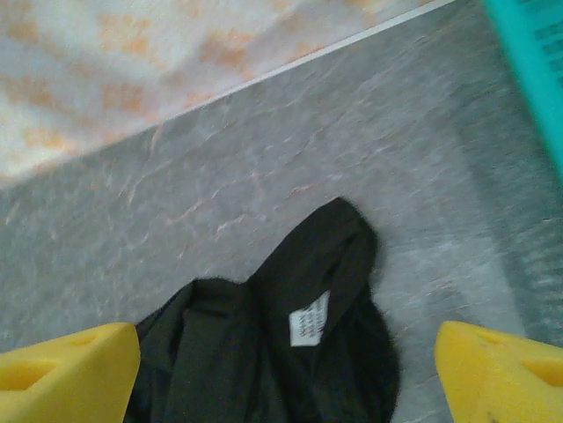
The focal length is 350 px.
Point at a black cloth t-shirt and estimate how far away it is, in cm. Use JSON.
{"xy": [290, 345], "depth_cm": 26.4}
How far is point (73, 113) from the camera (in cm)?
41.2
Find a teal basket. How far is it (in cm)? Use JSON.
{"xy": [529, 25], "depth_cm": 17.0}
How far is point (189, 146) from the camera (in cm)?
38.7
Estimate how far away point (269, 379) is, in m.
0.25
